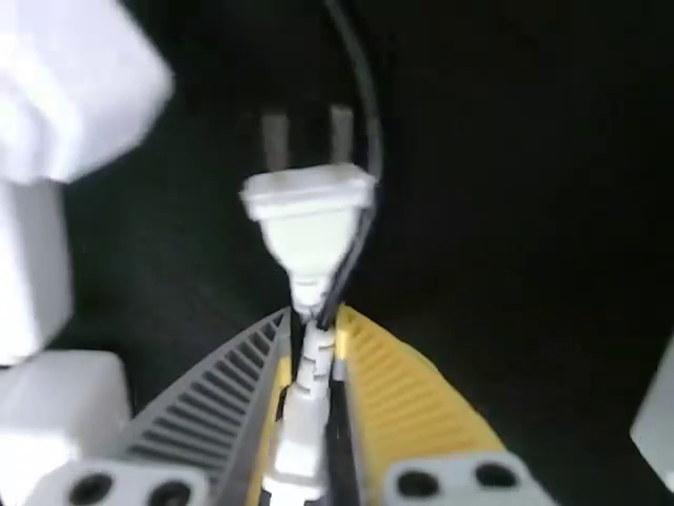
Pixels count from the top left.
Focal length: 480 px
Operator: How far away does the surface at 466,300 sit from the point where this was shot?
1) 10.5 centimeters
2) 5.7 centimeters
Robot: 1) 10.5 centimeters
Operator: The surface at 660,75 is how far from the camera?
1) 8.6 centimeters
2) 5.9 centimeters
Robot: 1) 8.6 centimeters
Operator: I need to know if the surface at 481,222 is closer than 7.7 centimeters to the camera.
1) Yes
2) No
Robot: 2) No
Operator: What distance separates the surface at 255,106 from the camera?
1) 8.8 centimeters
2) 4.4 centimeters
Robot: 1) 8.8 centimeters
Operator: What's the depth of the surface at 149,271 in this frame?
1) 6.6 centimeters
2) 10.2 centimeters
Robot: 2) 10.2 centimeters
